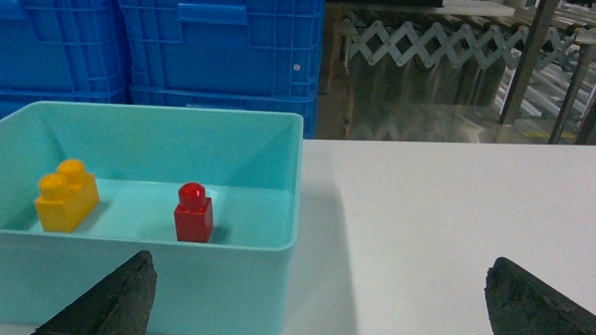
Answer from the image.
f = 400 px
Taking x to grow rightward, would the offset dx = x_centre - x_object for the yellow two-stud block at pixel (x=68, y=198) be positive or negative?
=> Positive
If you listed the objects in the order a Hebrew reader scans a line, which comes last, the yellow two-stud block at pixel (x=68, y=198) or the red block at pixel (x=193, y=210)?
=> The yellow two-stud block
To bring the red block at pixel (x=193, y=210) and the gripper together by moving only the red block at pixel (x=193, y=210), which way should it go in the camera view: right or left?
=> Right
